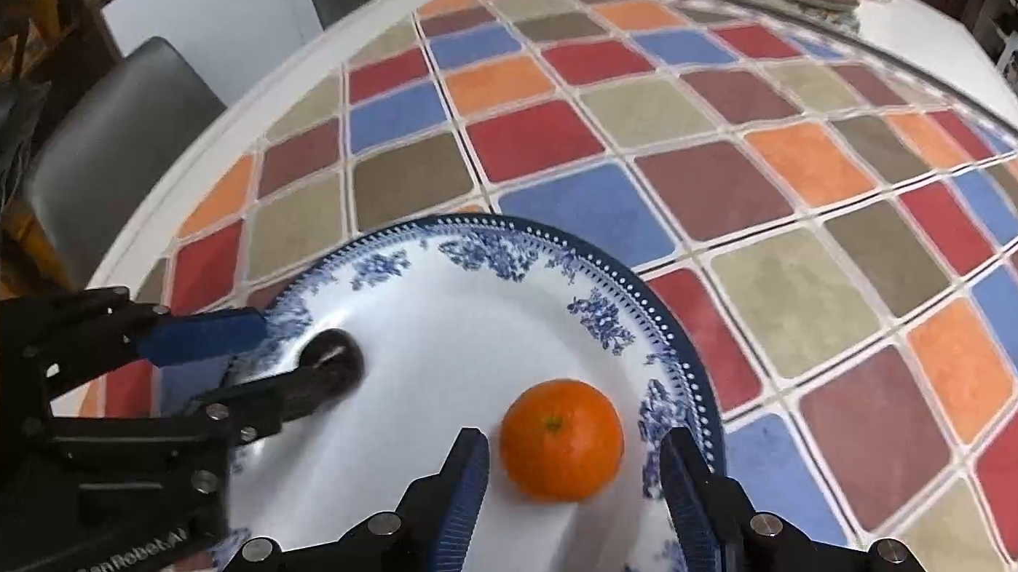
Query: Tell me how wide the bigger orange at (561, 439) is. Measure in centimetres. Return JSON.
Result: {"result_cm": 3.9}
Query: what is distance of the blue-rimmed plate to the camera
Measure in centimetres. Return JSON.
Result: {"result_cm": 18.4}
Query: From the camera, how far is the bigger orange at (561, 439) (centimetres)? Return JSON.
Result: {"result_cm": 12.9}
